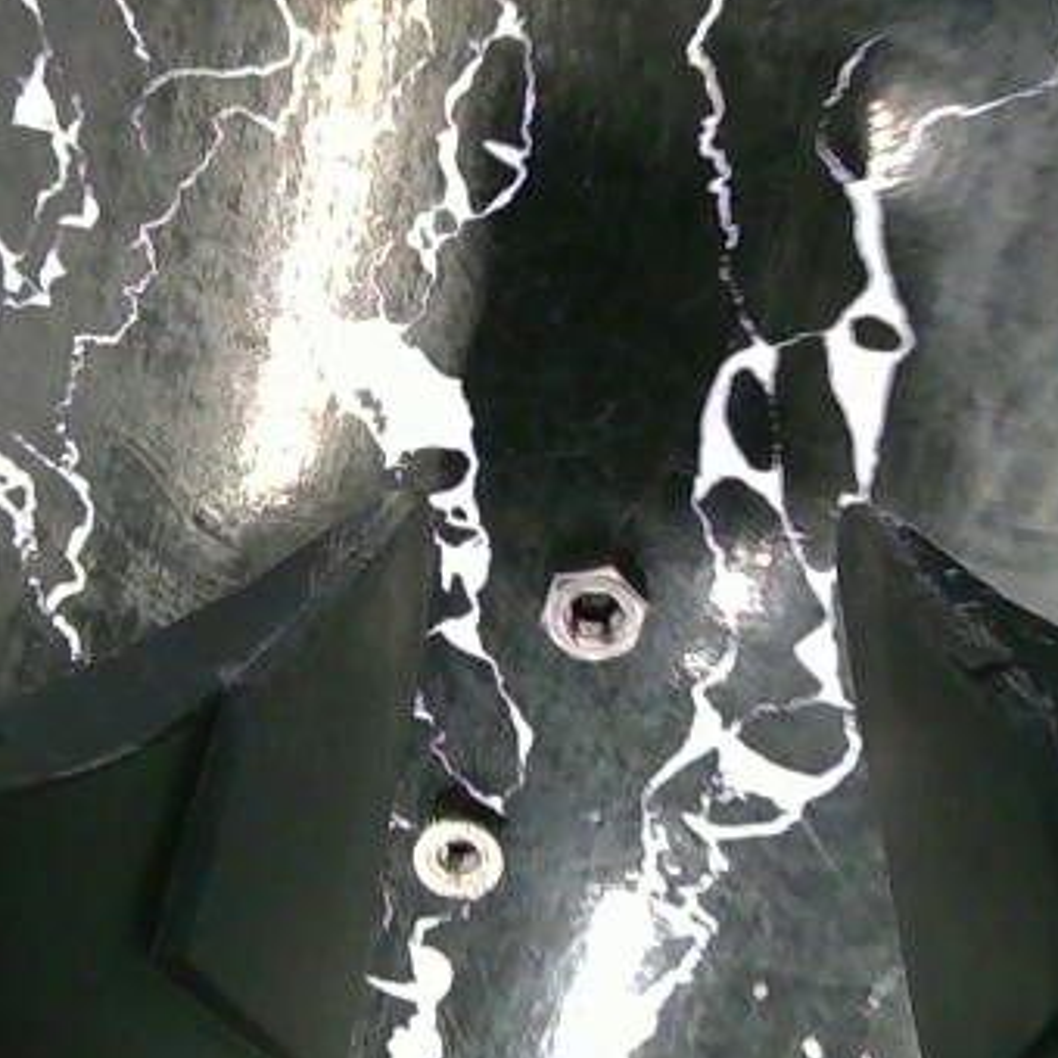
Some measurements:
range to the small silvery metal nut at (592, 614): 17.0 centimetres
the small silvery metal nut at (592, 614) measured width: 1.5 centimetres
